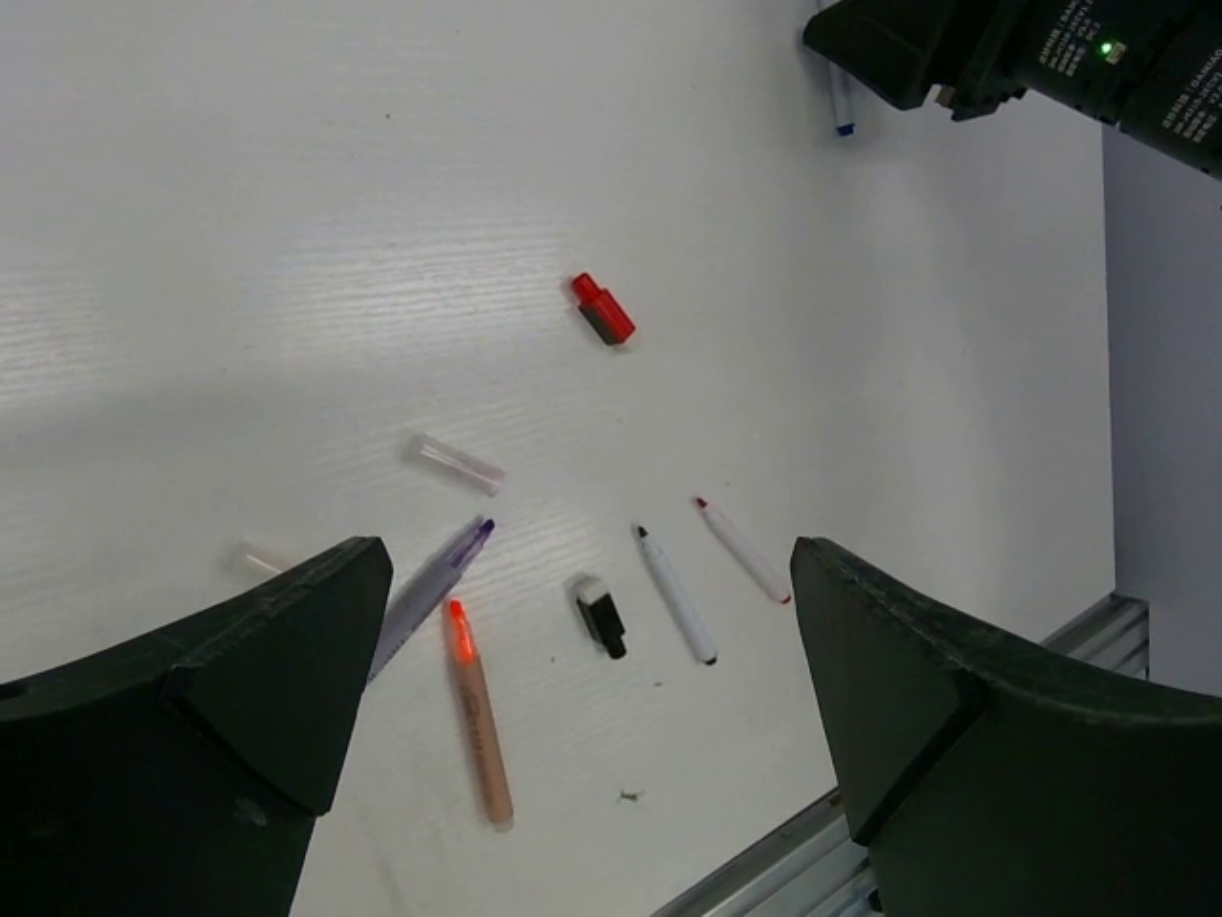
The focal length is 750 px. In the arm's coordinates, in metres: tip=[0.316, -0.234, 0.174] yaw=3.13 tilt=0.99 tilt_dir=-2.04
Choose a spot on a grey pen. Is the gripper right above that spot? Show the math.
Grey pen: at (432, 595)
Spot straight below the gripper: (362, 499)
Gap right in the picture ~ 0.027 m
Gap up in the picture ~ -0.040 m
Picture right, in the arm's axes = (cos(yaw), sin(yaw)) = (cos(3.13), sin(3.13)) = (-1.000, 0.012)
Picture up, in the arm's axes = (-sin(yaw), cos(yaw)) = (-0.012, -1.000)
Move = gap right * picture right + gap up * picture up = 0.027 * (-1.000, 0.012) + (-0.040) * (-0.012, -1.000) = (-0.027, 0.040) m
Target = tip + move = (0.316, -0.234) + (-0.027, 0.040) = (0.289, -0.194) m
Distance to move = sqrt((-0.027)**2 + 0.040**2) = 0.048 m
Lined up (within 0.02 m)? 0.048 >= 0.02, so no
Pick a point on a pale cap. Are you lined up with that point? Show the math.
Pale cap: at (457, 461)
Spot straight below the gripper: (362, 499)
Gap right in the picture ~ 0.037 m
Gap up in the picture ~ 0.014 m
Picture right, in the arm's axes = (cos(yaw), sin(yaw)) = (cos(3.13), sin(3.13)) = (-1.000, 0.012)
Picture up, in the arm's axes = (-sin(yaw), cos(yaw)) = (-0.012, -1.000)
Move = gap right * picture right + gap up * picture up = 0.037 * (-1.000, 0.012) + 0.014 * (-0.012, -1.000) = (-0.037, -0.014) m
Target = tip + move = (0.316, -0.234) + (-0.037, -0.014) = (0.279, -0.248) m
Distance to move = sqrt((-0.037)**2 + (-0.014)**2) = 0.040 m
Lined up (within 0.02 m)? 0.040 >= 0.02, so no
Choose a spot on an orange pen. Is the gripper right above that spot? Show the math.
Orange pen: at (478, 713)
Spot straight below the gripper: (362, 499)
Gap right in the picture ~ 0.046 m
Gap up in the picture ~ -0.092 m
Picture right, in the arm's axes = (cos(yaw), sin(yaw)) = (cos(3.13), sin(3.13)) = (-1.000, 0.012)
Picture up, in the arm's axes = (-sin(yaw), cos(yaw)) = (-0.012, -1.000)
Move = gap right * picture right + gap up * picture up = 0.046 * (-1.000, 0.012) + (-0.092) * (-0.012, -1.000) = (-0.045, 0.093) m
Target = tip + move = (0.316, -0.234) + (-0.045, 0.093) = (0.271, -0.141) m
Distance to move = sqrt((-0.045)**2 + 0.093**2) = 0.103 m
Lined up (within 0.02 m)? 0.103 >= 0.02, so no
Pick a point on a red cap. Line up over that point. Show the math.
Red cap: at (602, 308)
Spot straight below the gripper: (362, 499)
Gap right in the picture ~ 0.101 m
Gap up in the picture ~ 0.080 m
Picture right, in the arm's axes = (cos(yaw), sin(yaw)) = (cos(3.13), sin(3.13)) = (-1.000, 0.012)
Picture up, in the arm's axes = (-sin(yaw), cos(yaw)) = (-0.012, -1.000)
Move = gap right * picture right + gap up * picture up = 0.101 * (-1.000, 0.012) + 0.080 * (-0.012, -1.000) = (-0.102, -0.079) m
Target = tip + move = (0.316, -0.234) + (-0.102, -0.079) = (0.214, -0.313) m
Distance to move = sqrt((-0.102)**2 + (-0.079)**2) = 0.129 m
Lined up before the move (within 0.02 m)? 0.129 >= 0.02, so no
